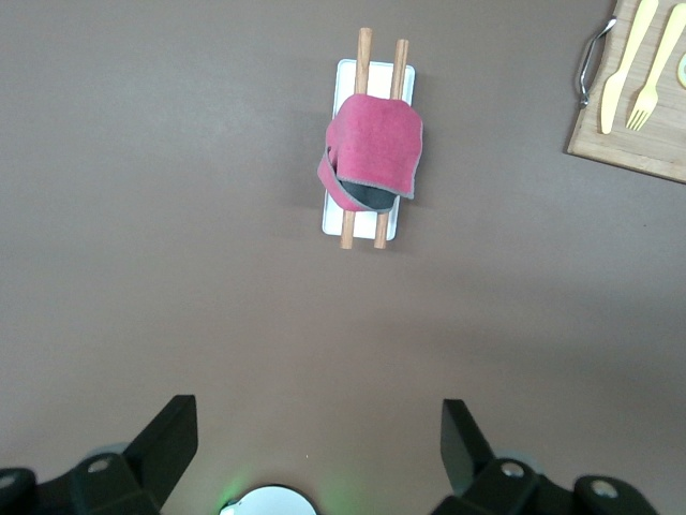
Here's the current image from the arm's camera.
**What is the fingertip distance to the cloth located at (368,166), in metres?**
0.348 metres.

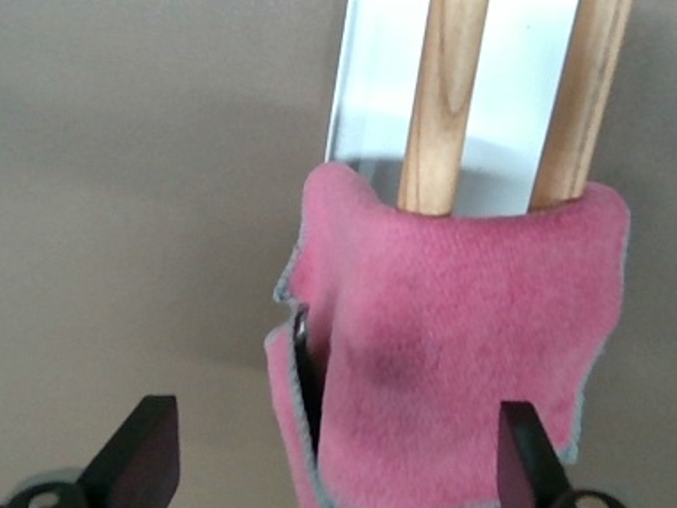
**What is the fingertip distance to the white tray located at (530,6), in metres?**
0.196 metres.

